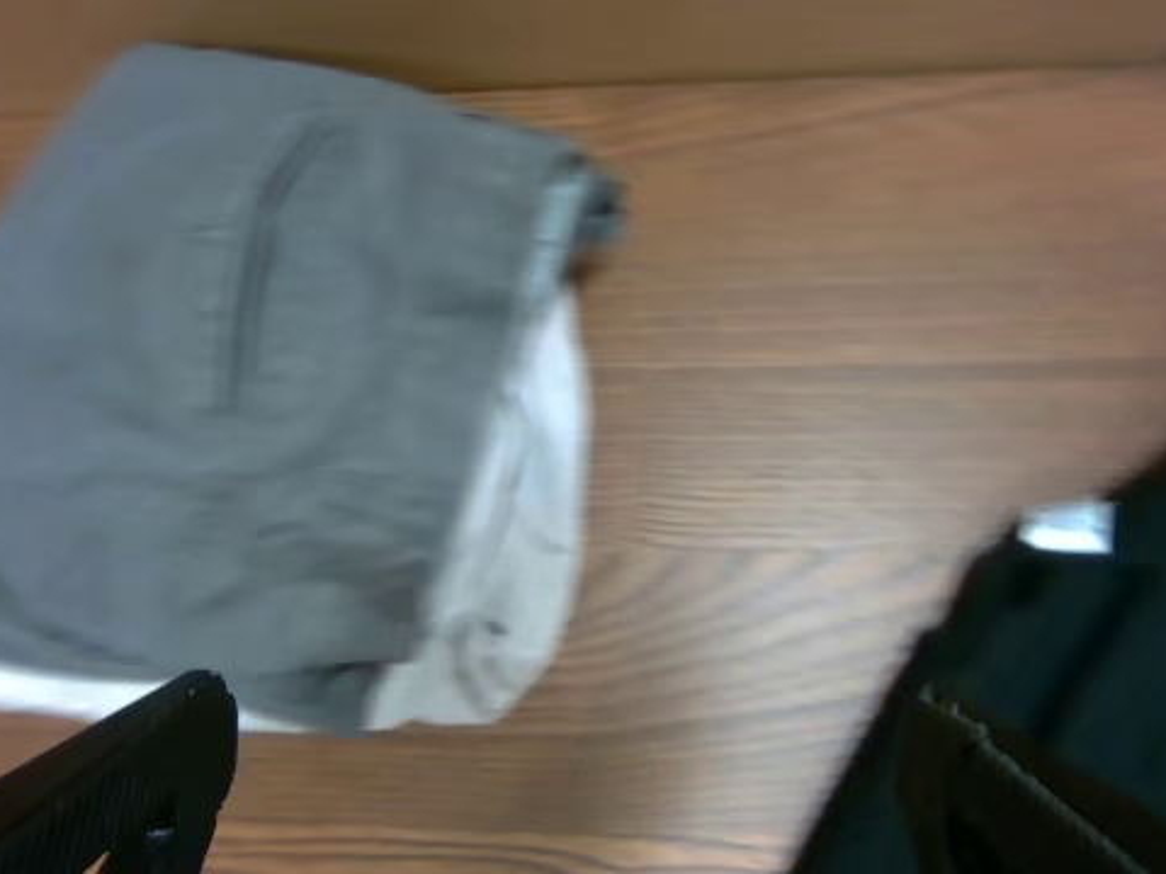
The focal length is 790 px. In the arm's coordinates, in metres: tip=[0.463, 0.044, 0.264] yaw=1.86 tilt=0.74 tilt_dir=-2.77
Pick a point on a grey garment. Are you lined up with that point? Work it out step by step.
Grey garment: at (144, 498)
Where the gripper would land if lowered vertically: (612, 679)
Error right in the image ≈ -0.161 m
Error up in the image ≈ 0.061 m
Image right, in the arm's axes = (cos(yaw), sin(yaw)) = (cos(1.86), sin(1.86)) = (-0.285, 0.958)
Image up, in the arm's axes = (-sin(yaw), cos(yaw)) = (-0.958, -0.285)
Move = error right × image right + error up × image up = -0.161 × (-0.285, 0.958) + 0.061 × (-0.958, -0.285) = (-0.013, -0.172) m
New position = tip + move = (0.463, 0.044) + (-0.013, -0.172) = (0.450, -0.128) m
Length of the move = √((-0.013)² + (-0.172)²) = 0.172 m
Lined up (within 0.02 m)? 0.172 ≥ 0.02, so no
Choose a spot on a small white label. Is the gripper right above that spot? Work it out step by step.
Small white label: at (1067, 525)
Where the gripper would land if lowered vertically: (612, 679)
Error right in the image ≈ 0.204 m
Error up in the image ≈ 0.068 m
Image right, in the arm's axes = (cos(yaw), sin(yaw)) = (cos(1.86), sin(1.86)) = (-0.285, 0.958)
Image up, in the arm's axes = (-sin(yaw), cos(yaw)) = (-0.958, -0.285)
Move = error right × image right + error up × image up = 0.204 × (-0.285, 0.958) + 0.068 × (-0.958, -0.285) = (-0.123, 0.176) m
New position = tip + move = (0.463, 0.044) + (-0.123, 0.176) = (0.340, 0.220) m
Length of the move = √((-0.123)² + 0.176²) = 0.215 m
Lined up (within 0.02 m)? 0.215 ≥ 0.02, so no
